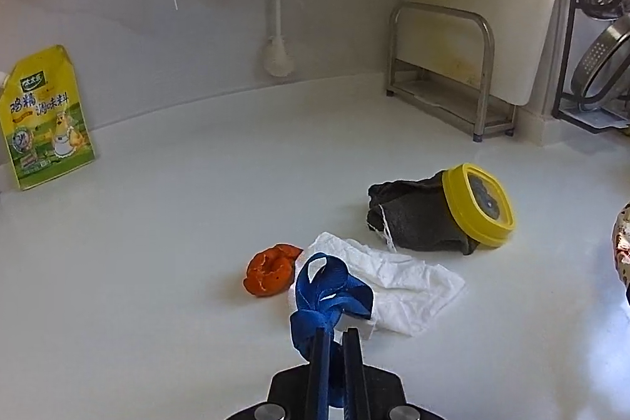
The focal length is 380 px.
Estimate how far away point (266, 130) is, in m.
0.50
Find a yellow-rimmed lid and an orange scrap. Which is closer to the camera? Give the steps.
Yellow-rimmed lid: at (476, 198), depth ≈ 29.6 cm
Orange scrap: at (271, 268), depth ≈ 26.0 cm
Comparison: 26.0 < 29.6
Closer: orange scrap
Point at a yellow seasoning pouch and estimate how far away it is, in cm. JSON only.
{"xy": [48, 144], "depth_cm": 40.0}
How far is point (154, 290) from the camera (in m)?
0.27
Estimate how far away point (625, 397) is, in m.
0.18
